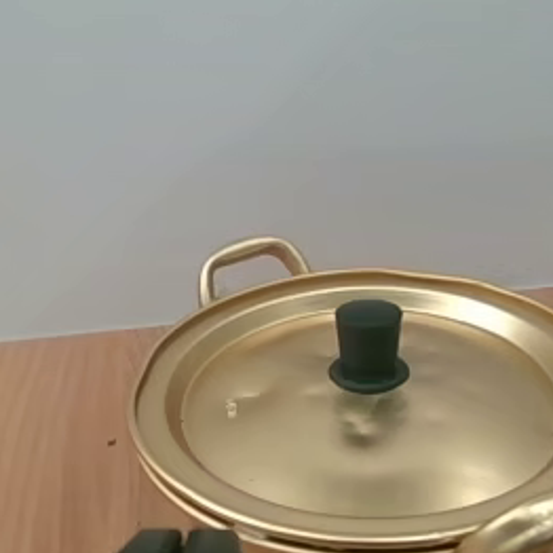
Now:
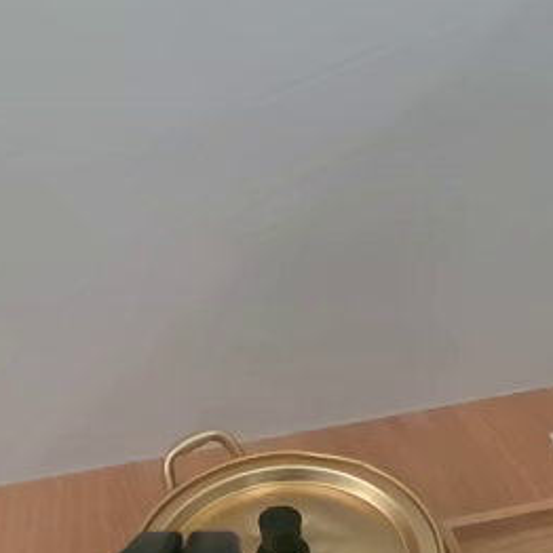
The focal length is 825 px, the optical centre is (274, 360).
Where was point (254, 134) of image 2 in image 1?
out of view
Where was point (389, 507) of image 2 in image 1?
[528, 339]
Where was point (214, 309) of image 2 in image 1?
[282, 111]
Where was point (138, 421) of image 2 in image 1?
[174, 267]
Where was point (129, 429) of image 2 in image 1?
[162, 278]
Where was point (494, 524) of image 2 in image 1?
out of view
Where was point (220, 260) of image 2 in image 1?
[295, 38]
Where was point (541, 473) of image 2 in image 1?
out of view
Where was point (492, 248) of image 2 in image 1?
out of view
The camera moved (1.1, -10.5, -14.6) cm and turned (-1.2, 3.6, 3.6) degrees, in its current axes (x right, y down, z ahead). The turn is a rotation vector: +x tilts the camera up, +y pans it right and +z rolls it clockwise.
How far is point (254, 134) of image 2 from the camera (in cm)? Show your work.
Same point in image 1: out of view, so can't triangulate
Estimated depth ≈ 51.5 cm
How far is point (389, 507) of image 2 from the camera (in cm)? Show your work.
Same point in image 1: (528, 339)
Lens distortion: small
Corrected for the turn = (528, 339) rotated by (1.2, -3.6, -3.6) degrees = (470, 308)
Parallax in y = 308 − 507 = -199 px
Pixels from centre = 308 − 360 = -52 px
Depth = (focal length × move down − pixels from centre × move ahead) ÷ parallax = (825 × (-10.5) − (-52) × (-14.6)) ÷ (-199) = (-8662.5 − 759.2) ÷ (-199) = -9421.7 ÷ (-199) = 47.3 cm
